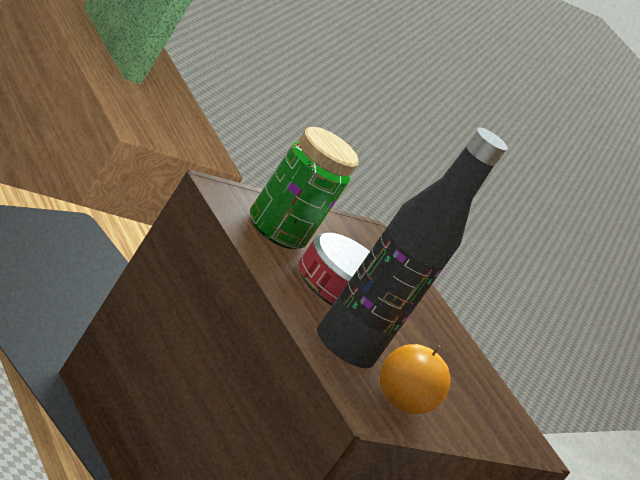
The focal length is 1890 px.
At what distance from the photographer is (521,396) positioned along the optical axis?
14.471ft

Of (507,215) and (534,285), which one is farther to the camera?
(507,215)

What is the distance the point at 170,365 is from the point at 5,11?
2264mm

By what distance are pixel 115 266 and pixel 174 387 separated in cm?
41.9

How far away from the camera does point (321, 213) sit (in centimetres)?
174.1

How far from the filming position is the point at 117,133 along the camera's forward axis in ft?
11.21

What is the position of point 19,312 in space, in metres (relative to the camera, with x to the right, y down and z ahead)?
(-0.306, 0.074, 1.923)

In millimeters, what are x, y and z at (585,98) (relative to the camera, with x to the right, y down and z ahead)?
(970, -517, 6904)

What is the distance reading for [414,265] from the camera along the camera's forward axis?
159.3 cm

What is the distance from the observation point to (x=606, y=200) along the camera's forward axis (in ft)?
19.78

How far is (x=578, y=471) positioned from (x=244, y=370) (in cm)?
154.1

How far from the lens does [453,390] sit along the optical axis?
5.605 feet

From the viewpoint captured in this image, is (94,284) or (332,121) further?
(332,121)

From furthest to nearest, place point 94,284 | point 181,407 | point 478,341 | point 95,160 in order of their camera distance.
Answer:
point 478,341
point 95,160
point 94,284
point 181,407

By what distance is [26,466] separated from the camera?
3082mm

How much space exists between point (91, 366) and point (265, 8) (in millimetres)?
3949

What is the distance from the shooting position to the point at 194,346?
5.628 ft
